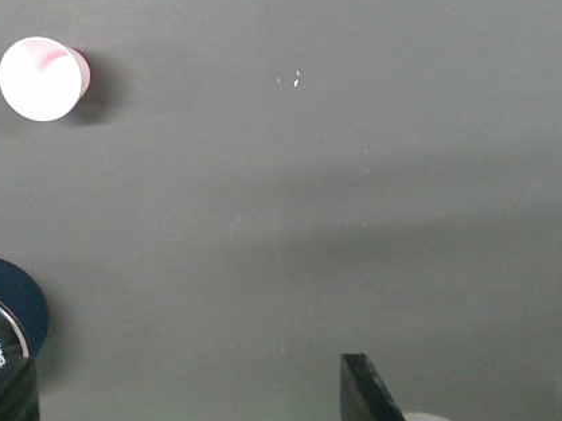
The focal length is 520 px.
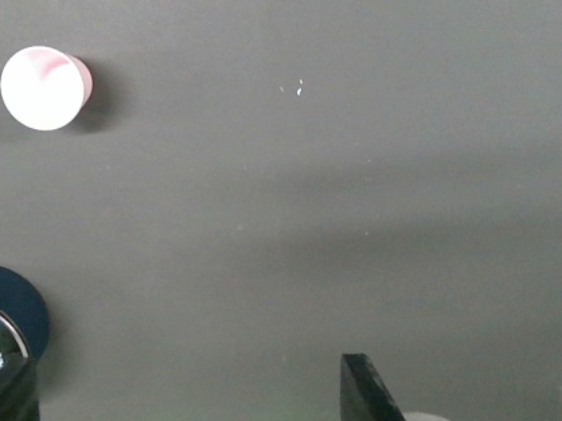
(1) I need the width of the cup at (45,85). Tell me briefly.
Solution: 8.3 cm, roughly.
